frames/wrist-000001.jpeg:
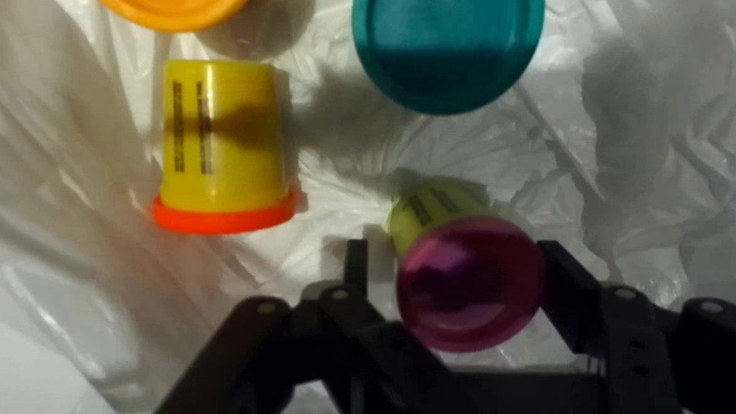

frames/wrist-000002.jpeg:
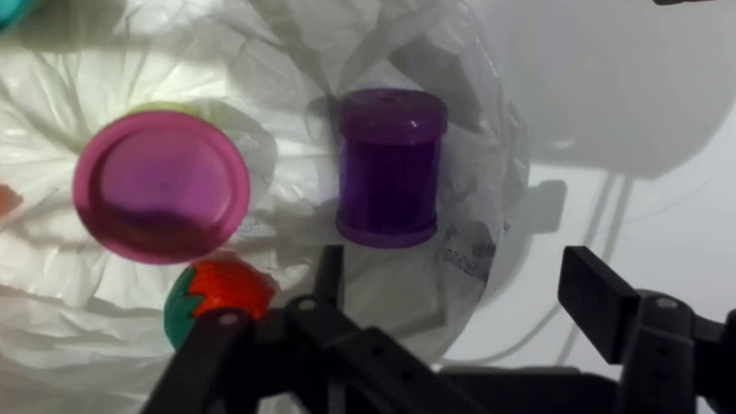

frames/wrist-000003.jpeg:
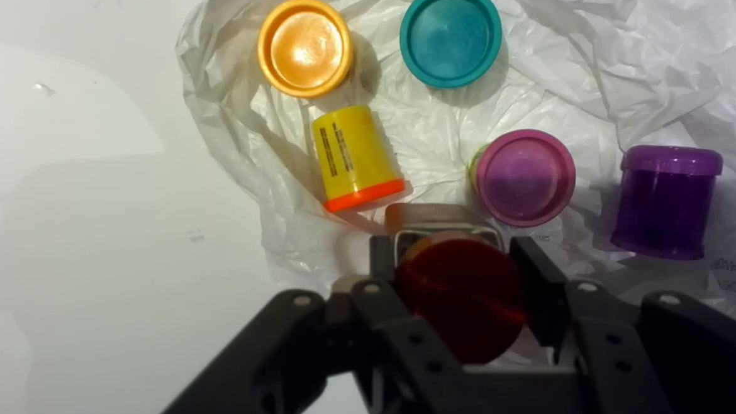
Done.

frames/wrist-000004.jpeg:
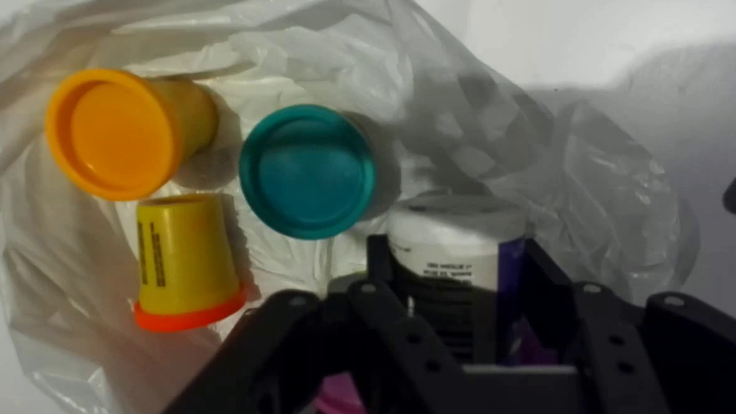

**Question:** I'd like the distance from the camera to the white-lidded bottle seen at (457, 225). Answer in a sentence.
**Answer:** That's 13.9 centimetres.

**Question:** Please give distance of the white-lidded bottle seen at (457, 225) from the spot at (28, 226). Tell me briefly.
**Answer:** Best guess: 17.7 centimetres.

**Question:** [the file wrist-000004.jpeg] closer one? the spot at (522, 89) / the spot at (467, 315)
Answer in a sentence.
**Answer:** The spot at (467, 315) is closest.

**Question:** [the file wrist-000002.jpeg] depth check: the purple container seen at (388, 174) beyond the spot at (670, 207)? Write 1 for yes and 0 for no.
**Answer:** 0

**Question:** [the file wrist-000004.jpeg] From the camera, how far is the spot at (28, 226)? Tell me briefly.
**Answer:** 19.3 centimetres.

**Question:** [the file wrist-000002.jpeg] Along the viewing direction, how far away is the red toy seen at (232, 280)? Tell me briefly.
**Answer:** Depth: 20.1 centimetres.

